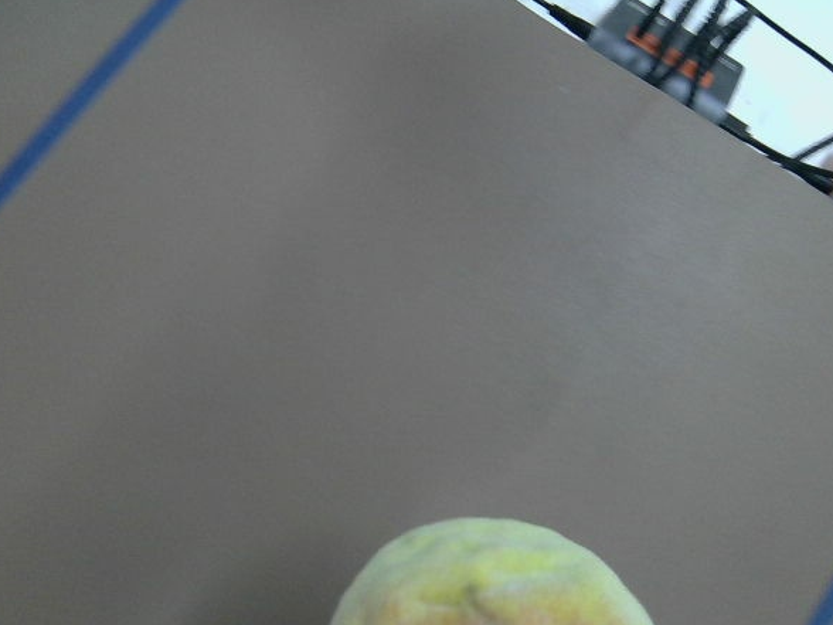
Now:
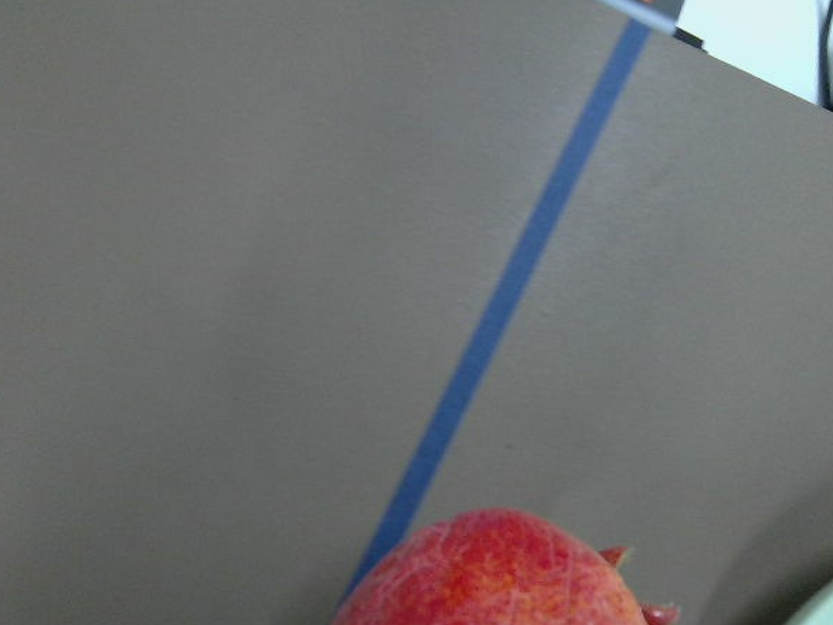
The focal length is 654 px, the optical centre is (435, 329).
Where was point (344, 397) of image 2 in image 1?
[740, 571]
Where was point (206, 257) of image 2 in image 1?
[646, 438]
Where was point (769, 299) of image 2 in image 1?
out of view
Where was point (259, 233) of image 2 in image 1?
[688, 424]
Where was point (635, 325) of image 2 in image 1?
out of view
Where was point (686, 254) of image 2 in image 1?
out of view
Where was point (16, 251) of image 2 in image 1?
[506, 413]
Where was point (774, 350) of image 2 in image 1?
out of view
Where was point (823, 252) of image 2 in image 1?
out of view
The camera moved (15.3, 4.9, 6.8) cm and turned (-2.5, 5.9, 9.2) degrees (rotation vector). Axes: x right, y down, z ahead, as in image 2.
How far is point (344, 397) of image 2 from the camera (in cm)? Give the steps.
In image 1: (740, 571)
Lens distortion: small
Corrected for the turn = (740, 571) rotated by (2.5, -5.9, -9.2) degrees = (688, 486)
Disparity in x = 688 - 344 = 344 px
Pixels from centre = 688 - 435 = 253 px
Depth = (focal length × move right - pixels from centre × move ahead) / disparity = (654 × 15.3 - 253 × 6.8) / 344 = (10006.2 - 1720.4) / 344 = 8285.8 / 344 = 24.1 cm
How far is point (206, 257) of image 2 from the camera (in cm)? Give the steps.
In image 1: (646, 438)
Lens distortion: small
Corrected for the turn = (646, 438) rotated by (2.5, -5.9, -9.2) degrees = (585, 378)
Disparity in x = 585 - 206 = 379 px
Pixels from centre = 585 - 435 = 150 px
Depth = (focal length × move right - pixels from centre × move ahead) / disparity = (654 × 15.3 - 150 × 6.8) / 379 = (10006.2 - 1020) / 379 = 8986.2 / 379 = 23.7 cm
